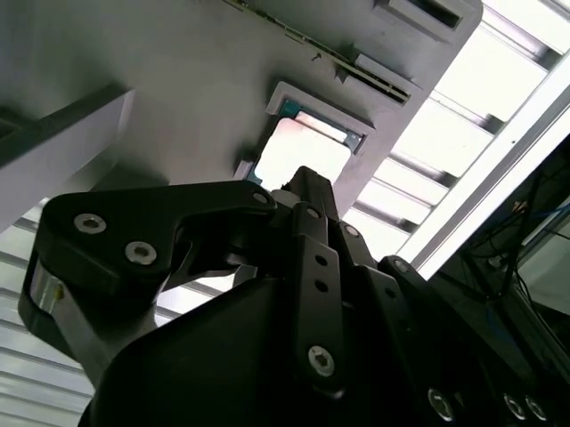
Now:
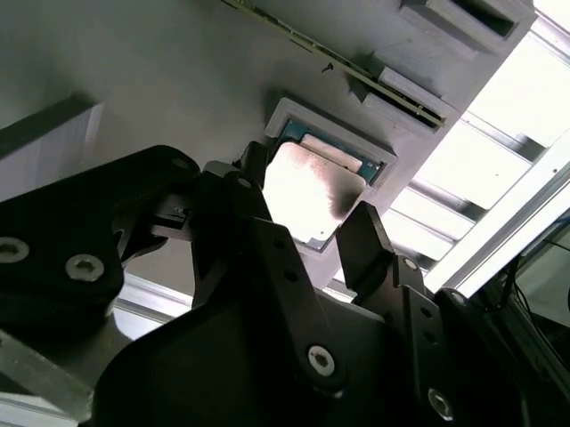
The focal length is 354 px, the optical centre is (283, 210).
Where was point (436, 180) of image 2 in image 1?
[413, 152]
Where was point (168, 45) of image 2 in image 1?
[187, 41]
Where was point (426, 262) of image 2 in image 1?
[409, 227]
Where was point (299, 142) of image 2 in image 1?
[294, 118]
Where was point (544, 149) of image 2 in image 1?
[503, 124]
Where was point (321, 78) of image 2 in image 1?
[311, 65]
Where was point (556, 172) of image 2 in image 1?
[514, 143]
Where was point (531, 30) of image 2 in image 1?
[484, 22]
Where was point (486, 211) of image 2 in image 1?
[458, 178]
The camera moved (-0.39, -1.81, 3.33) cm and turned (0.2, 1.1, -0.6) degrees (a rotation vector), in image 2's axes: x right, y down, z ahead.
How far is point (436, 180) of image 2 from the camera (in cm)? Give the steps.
Same point in image 1: (413, 152)
Lens distortion: small
Corrected for the turn = (413, 152) rotated by (-0.2, -1.1, 0.6) degrees = (406, 155)
Shift in x = 406 − 436 = -30 px
Pixels from centre = 406 − 283 = 123 px
Depth = (focal length × move right − pixels from centre × move ahead) / shift = (354 × (-0.39) − 123 × 3.33) / (-30) = (-138.06 − 409.59) / (-30) = -547.65 / (-30) = 18.3 cm
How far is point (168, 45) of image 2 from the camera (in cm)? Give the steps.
Same point in image 1: (187, 41)
Lens distortion: small
Corrected for the turn = (187, 41) rotated by (-0.2, -1.1, 0.6) degrees = (182, 41)
Shift in x = 182 − 168 = 14 px
Pixels from centre = 182 − 283 = -101 px
Depth = (focal length × move right − pixels from centre × move ahead) / shift = (354 × (-0.39) − (-101) × 3.33) / 14 = (-138.06 − (-336.33)) / 14 = 198.27 / 14 = 14.2 cm
